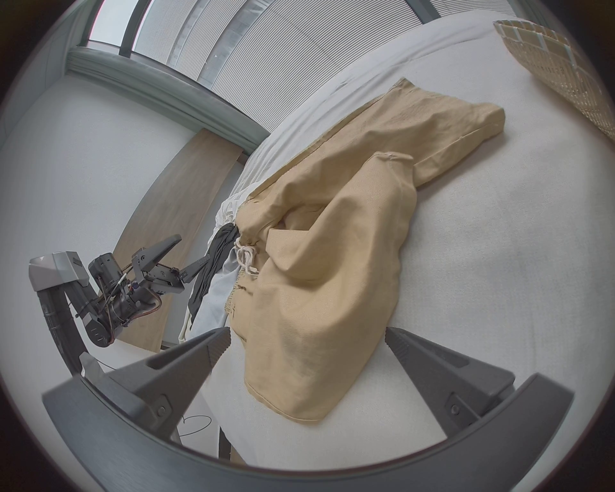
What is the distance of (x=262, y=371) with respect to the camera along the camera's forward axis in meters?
0.12

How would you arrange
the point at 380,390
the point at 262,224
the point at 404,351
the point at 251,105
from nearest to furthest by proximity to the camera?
the point at 404,351 < the point at 380,390 < the point at 262,224 < the point at 251,105

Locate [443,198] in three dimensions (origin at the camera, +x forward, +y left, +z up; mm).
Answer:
(110, -111, 39)

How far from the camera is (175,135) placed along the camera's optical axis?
3.032ft

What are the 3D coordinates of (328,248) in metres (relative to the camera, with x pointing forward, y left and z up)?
(0.112, -0.015, -0.001)

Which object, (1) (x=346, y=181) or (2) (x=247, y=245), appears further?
(2) (x=247, y=245)

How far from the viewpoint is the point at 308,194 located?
16.1 centimetres

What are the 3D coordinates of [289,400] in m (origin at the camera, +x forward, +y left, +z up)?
(0.093, 0.013, -0.110)

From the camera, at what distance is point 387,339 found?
0.286ft

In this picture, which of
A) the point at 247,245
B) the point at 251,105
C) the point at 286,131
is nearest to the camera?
the point at 247,245

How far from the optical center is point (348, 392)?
0.342 ft

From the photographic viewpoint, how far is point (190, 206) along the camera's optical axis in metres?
0.87

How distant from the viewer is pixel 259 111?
1.01 m

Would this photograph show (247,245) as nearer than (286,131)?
Yes

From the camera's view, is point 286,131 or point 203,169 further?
point 203,169

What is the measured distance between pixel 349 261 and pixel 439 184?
4.28 inches

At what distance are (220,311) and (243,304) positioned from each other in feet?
0.42

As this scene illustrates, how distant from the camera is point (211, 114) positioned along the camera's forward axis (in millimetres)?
901

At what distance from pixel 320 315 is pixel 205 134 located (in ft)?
5.02

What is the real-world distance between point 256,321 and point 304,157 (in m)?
0.34

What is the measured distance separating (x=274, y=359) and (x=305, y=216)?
135mm

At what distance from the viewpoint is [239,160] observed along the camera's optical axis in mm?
1255

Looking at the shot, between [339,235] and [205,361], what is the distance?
0.341ft
